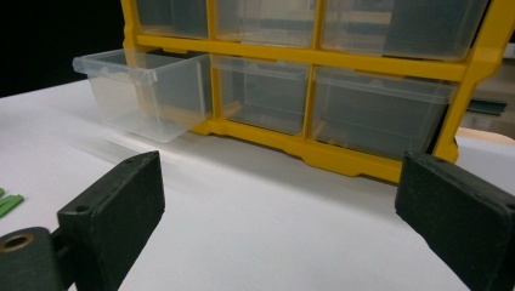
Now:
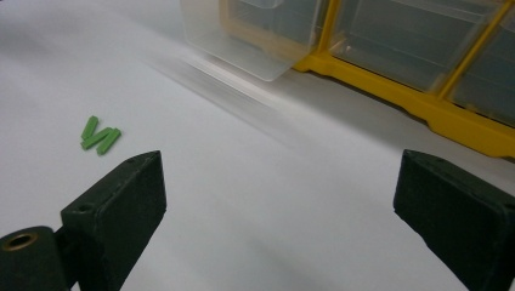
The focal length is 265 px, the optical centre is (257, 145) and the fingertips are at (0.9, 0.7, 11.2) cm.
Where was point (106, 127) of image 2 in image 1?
[9, 195]
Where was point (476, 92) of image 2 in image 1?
[333, 130]
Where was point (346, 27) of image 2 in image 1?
[240, 98]
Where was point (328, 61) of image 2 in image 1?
[222, 123]
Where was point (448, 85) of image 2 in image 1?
[304, 126]
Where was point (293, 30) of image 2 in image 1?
[184, 102]
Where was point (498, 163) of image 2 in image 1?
[357, 180]
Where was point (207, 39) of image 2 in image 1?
[125, 119]
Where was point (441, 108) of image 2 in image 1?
[307, 145]
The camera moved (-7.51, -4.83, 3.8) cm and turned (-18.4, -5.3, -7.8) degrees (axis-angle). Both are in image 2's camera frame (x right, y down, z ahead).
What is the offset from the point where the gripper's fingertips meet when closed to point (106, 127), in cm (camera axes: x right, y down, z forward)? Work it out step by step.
In image 1: (9, 195)
Lens distortion: small
Without the rotation = (9, 195) rotated by (18.4, 5.3, 7.8) degrees = (51, 78)
Parallax in x = 51 - 106 = -55 px
Pixels from centre = 51 - 257 = -206 px
Depth = (focal length · move right - pixels from centre · move ahead) / parallax = (265 · (-7.51) - (-206) · 3.8) / (-55) = (-1990.15 - (-782.8)) / (-55) = -1207.35 / (-55) = 22.0 cm
Right of the camera = (x - centre x) · depth / focal length = (106 - 257) · 22.0 / 265 = -12.5 cm
Down from the camera = (y - centre y) · depth / focal length = (127 - 145) · 22.0 / 265 = -1.5 cm
From the fingertips = (right, down, depth) - fingertips = (-12.5, -1.5, 22.0) - (0.9, 0.7, 11.2) = (-13.4, -2.2, 10.8) cm
Between the fingers? no
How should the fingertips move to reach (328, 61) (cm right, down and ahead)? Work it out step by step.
In image 1: (222, 123)
Lens distortion: small
Without the rotation = (222, 123) rotated by (18.4, 5.3, 7.8) degrees = (255, 29)
Parallax in x = 255 - 328 = -73 px
Pixels from centre = 255 - 257 = -2 px
Depth = (focal length · move right - pixels from centre · move ahead) / parallax = (265 · (-7.51) - (-2) · 3.8) / (-73) = (-1990.15 - (-7.6)) / (-73) = -1982.55 / (-73) = 27.2 cm
Right of the camera ≈ 7.4 cm
Down from the camera ≈ -8.7 cm
From the fingertips = (right, down, depth) - fingertips = (7.4, -8.7, 27.2) - (0.9, 0.7, 11.2) = (6.5, -9.4, 16.0) cm
Between the fingers? no
